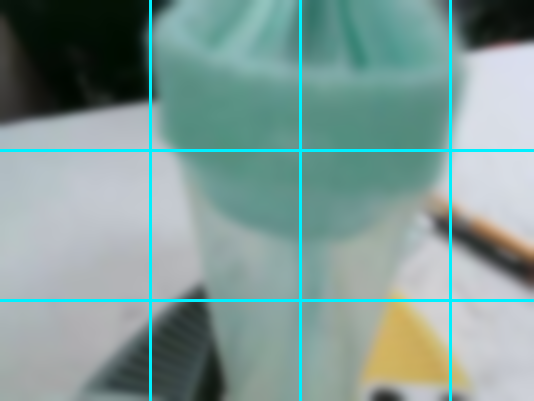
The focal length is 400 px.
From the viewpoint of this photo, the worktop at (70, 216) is 327 millimetres away.
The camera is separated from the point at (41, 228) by 319 millimetres.
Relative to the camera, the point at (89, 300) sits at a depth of 266 millimetres.
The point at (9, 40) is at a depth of 1112 millimetres.
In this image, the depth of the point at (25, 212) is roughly 335 millimetres.
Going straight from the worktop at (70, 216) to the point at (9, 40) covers 1062 millimetres.
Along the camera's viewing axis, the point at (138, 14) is 566 millimetres out.
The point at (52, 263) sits 292 millimetres from the camera.
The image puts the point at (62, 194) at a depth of 346 millimetres.
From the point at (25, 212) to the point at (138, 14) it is 357 millimetres.
